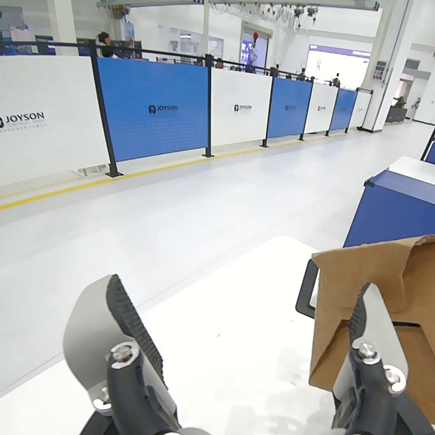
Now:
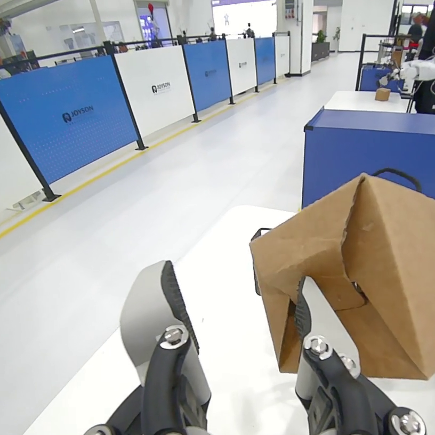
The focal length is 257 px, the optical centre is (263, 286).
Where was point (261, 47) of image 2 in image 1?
[343, 97]
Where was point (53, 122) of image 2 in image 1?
[138, 110]
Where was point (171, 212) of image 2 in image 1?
[215, 220]
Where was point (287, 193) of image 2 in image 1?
[328, 236]
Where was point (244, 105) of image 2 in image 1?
[311, 144]
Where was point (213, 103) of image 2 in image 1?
[284, 134]
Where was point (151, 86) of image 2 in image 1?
[234, 104]
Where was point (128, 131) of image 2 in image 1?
[201, 137]
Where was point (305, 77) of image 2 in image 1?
[375, 134]
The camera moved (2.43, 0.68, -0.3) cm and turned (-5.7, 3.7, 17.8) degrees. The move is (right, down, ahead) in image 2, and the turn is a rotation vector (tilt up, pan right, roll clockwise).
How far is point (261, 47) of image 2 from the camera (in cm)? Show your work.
Same point in image 1: (343, 97)
Lens distortion: too large to triangulate
Estimated depth ≈ 502.4 cm
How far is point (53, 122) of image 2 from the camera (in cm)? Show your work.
Same point in image 1: (138, 110)
Lens distortion: too large to triangulate
Estimated depth ≈ 235.1 cm
